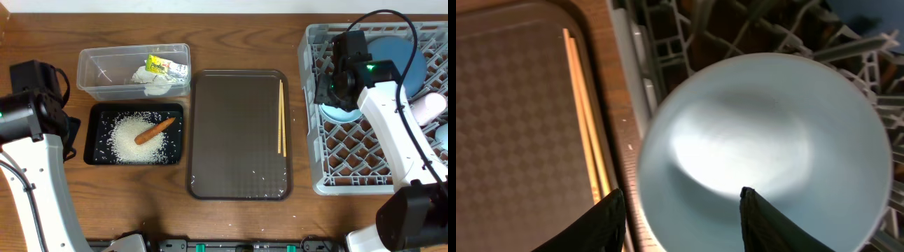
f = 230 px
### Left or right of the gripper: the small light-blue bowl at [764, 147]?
right

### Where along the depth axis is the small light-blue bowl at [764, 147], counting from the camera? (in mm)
143

